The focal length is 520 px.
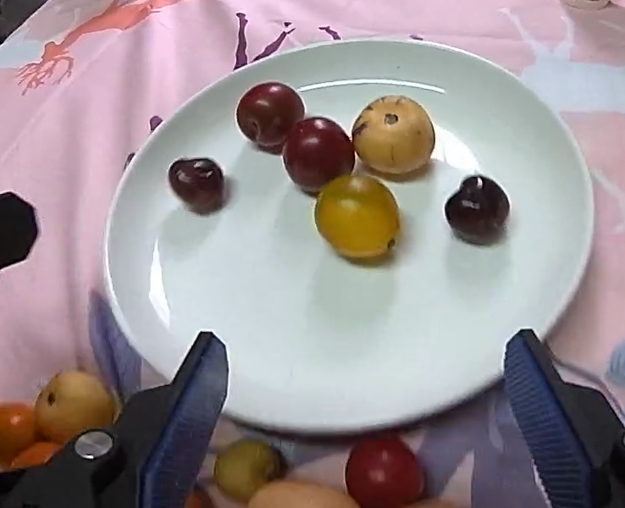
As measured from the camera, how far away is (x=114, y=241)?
266 mm

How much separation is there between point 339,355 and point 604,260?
0.139m

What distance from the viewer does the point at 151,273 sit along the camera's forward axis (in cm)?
27.1

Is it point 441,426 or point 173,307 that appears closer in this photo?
point 441,426

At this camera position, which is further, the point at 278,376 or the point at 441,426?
the point at 278,376

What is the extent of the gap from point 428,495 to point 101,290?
0.674 feet

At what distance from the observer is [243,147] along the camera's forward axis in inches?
12.82

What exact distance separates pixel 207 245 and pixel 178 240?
0.019 metres

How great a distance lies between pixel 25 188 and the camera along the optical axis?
0.362 m

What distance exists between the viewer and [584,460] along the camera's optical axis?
73mm

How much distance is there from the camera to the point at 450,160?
0.284m

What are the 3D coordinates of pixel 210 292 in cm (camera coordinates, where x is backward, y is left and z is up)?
(-26.6, 5.3, -2.0)

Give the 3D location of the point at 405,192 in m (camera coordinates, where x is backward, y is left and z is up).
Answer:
(-0.279, -0.050, 0.033)

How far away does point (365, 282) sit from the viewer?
253 mm

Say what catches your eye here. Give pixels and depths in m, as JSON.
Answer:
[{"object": "spotted yellow fruit", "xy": [394, 135], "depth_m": 0.265}, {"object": "yellow-green fruit", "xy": [357, 216], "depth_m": 0.238}, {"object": "red plum", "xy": [319, 152], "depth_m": 0.269}]

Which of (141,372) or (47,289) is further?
(47,289)

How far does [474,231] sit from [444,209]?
0.097ft

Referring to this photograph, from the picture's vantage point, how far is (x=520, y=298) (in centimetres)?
22.0
